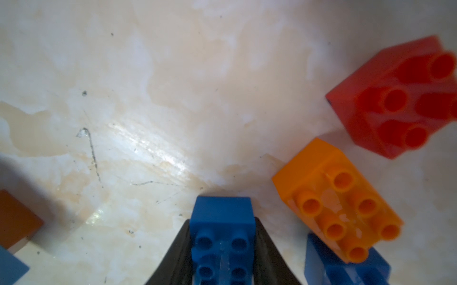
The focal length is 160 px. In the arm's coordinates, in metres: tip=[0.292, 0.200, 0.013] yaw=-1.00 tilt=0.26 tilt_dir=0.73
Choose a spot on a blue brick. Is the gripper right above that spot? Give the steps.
Blue brick: at (222, 222)
Where the gripper would land: (224, 229)
Offset right in the picture ≈ -0.001 m
Offset up in the picture ≈ 0.016 m
Picture right, in the arm's axes = (cos(yaw), sin(yaw)) = (cos(-1.00), sin(-1.00)) = (0.540, -0.841)
Picture up, in the arm's axes = (-sin(yaw), cos(yaw)) = (0.841, 0.540)
Move = offset right × picture right + offset up × picture up = -0.001 × (0.540, -0.841) + 0.016 × (0.841, 0.540) = (0.013, 0.009) m
Target = tip + move = (0.292, 0.200) + (0.013, 0.009) = (0.305, 0.209) m
Length of the move = √(0.013² + 0.009²) = 0.016 m
Lined up (within 0.02 m)? 0.016 < 0.02, so yes
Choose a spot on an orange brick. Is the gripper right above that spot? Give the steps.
Orange brick: at (322, 187)
Where the gripper would land: (224, 229)
Offset right in the picture ≈ 0.044 m
Offset up in the picture ≈ 0.035 m
Picture right, in the arm's axes = (cos(yaw), sin(yaw)) = (cos(-1.00), sin(-1.00)) = (0.540, -0.841)
Picture up, in the arm's axes = (-sin(yaw), cos(yaw)) = (0.841, 0.540)
Move = offset right × picture right + offset up × picture up = 0.044 × (0.540, -0.841) + 0.035 × (0.841, 0.540) = (0.053, -0.018) m
Target = tip + move = (0.292, 0.200) + (0.053, -0.018) = (0.345, 0.182) m
Length of the move = √(0.053² + (-0.018)²) = 0.056 m
Lined up (within 0.02 m)? 0.056 ≥ 0.02, so no
